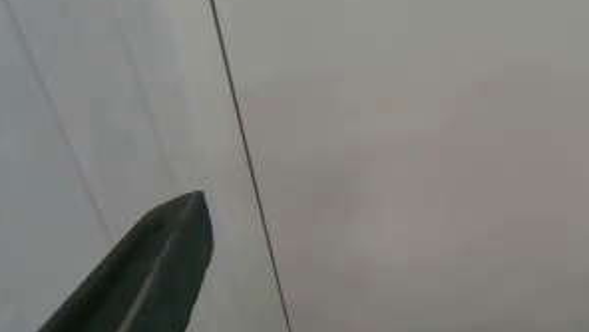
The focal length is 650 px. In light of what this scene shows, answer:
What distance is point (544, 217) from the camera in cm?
59.3

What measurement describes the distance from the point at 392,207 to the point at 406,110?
0.340ft

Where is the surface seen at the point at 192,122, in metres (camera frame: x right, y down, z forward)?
(-0.076, -0.032, 0.527)

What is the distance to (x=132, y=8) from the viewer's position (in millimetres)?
419

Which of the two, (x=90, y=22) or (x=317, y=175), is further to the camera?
(x=317, y=175)

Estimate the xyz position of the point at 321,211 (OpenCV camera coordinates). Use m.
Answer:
(0.027, 0.043, 0.607)

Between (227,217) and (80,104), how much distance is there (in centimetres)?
30.9

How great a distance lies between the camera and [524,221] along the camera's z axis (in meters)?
0.598

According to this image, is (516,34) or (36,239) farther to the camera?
(516,34)

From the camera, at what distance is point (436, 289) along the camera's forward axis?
65.9 centimetres

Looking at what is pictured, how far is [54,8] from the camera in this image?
304mm

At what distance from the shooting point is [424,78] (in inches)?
20.25

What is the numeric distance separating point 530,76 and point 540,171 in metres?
0.103

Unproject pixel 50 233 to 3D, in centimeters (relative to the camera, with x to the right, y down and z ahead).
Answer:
(-9.4, 2.8, 27.3)

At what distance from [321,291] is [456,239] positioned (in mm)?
153

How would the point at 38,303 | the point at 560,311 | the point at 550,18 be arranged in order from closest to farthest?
the point at 38,303, the point at 550,18, the point at 560,311

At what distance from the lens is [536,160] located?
55.4 cm

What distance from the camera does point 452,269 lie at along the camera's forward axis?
63.9 centimetres

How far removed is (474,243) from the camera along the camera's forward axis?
0.617 meters

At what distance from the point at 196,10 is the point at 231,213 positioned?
0.188m

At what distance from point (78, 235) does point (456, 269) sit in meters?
0.436

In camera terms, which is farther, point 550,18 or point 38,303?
point 550,18

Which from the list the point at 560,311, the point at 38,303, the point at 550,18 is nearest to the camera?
the point at 38,303
